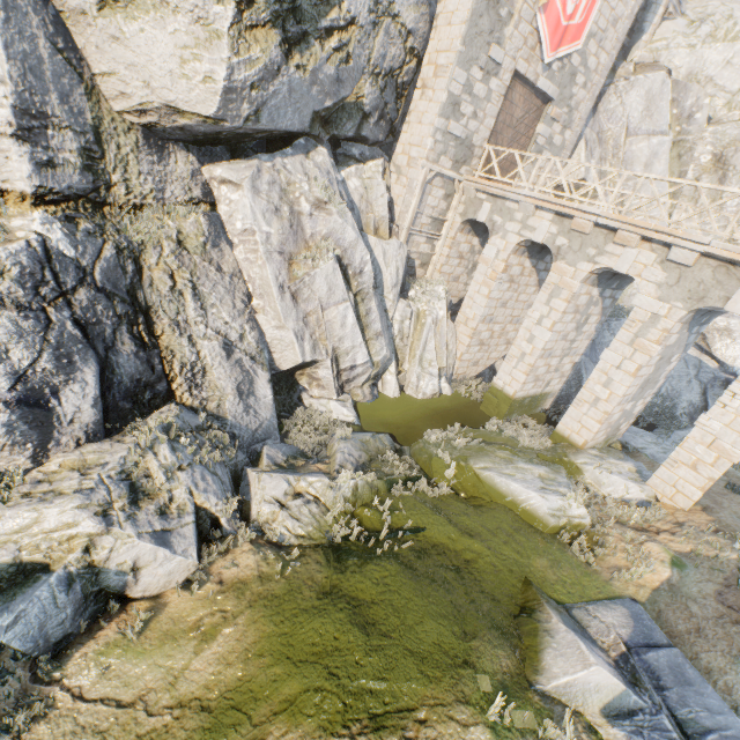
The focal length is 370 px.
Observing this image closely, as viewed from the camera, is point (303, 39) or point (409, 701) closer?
point (409, 701)

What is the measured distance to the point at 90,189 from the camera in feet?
27.2

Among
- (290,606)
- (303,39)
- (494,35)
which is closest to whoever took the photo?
(290,606)

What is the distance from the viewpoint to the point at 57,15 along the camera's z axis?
26.9 ft

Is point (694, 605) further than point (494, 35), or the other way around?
point (494, 35)

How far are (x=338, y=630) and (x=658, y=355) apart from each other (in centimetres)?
1189

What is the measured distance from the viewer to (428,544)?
8273 millimetres

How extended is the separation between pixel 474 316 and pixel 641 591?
35.0 feet

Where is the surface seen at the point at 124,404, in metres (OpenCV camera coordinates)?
(-5.40, 0.75, 8.13)

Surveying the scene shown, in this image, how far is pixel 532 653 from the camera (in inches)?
247

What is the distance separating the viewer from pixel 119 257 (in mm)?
8539

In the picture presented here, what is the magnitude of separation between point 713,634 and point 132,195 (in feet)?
51.8

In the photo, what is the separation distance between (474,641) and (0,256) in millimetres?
10556

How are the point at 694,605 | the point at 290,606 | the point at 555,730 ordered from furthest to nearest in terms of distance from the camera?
the point at 694,605 > the point at 290,606 > the point at 555,730

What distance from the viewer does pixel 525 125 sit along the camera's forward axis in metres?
16.3

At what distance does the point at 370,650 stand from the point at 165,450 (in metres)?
5.34

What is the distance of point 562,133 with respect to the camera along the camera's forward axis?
57.6ft

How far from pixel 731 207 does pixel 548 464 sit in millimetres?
21119

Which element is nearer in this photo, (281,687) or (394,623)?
(281,687)

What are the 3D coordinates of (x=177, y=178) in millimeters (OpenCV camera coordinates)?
(-5183, -5152, 9961)

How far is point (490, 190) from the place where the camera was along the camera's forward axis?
1454 cm

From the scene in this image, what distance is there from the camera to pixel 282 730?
16.6ft

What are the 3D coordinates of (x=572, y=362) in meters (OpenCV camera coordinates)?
(8.80, -0.33, 16.05)
